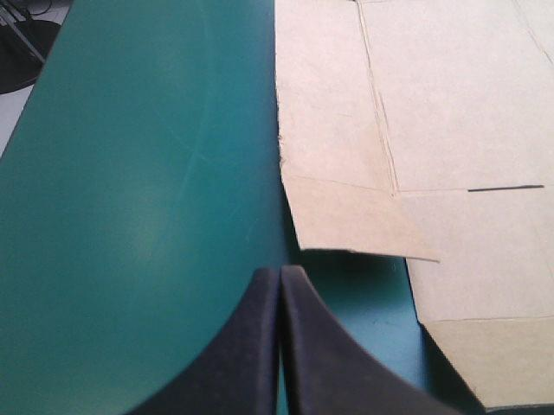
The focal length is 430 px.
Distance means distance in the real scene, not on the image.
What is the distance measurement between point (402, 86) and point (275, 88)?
0.126 m

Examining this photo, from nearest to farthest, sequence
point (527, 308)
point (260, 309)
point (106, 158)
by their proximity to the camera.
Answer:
point (260, 309) → point (527, 308) → point (106, 158)

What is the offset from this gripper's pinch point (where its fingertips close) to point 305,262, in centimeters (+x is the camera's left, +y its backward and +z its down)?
(-2.3, -20.6, 2.7)

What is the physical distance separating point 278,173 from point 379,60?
17.6 centimetres

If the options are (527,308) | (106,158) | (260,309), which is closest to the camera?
(260,309)

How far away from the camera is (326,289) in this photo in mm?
313

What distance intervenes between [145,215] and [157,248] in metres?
0.035

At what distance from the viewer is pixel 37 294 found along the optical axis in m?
0.329

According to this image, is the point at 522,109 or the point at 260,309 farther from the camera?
the point at 522,109

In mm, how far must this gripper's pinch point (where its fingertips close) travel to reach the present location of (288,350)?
34

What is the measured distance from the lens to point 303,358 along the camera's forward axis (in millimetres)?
74

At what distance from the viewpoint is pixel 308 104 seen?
1.300 ft

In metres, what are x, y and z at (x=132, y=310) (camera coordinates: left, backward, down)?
(0.103, -0.316, 0.092)

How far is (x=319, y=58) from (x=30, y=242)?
0.323 metres

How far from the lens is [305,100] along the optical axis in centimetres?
39.8

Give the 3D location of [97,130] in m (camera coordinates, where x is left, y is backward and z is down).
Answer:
(0.174, -0.425, -0.055)

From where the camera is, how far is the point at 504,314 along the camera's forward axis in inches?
11.53

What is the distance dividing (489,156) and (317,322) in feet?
1.108

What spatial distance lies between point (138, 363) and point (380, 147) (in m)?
0.259

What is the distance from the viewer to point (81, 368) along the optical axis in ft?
0.969

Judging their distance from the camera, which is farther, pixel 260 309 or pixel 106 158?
pixel 106 158

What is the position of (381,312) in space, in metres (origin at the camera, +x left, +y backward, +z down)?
(-0.075, -0.301, 0.089)

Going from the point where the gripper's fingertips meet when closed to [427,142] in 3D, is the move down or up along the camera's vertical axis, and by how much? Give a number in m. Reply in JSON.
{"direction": "up", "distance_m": 0.071}

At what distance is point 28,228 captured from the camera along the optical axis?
36.4 cm

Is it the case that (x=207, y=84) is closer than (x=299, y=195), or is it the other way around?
(x=299, y=195)

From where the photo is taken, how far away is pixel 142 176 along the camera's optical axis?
1.271 feet

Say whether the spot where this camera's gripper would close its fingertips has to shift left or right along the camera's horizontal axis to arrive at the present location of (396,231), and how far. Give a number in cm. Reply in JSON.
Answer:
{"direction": "right", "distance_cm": 8.2}
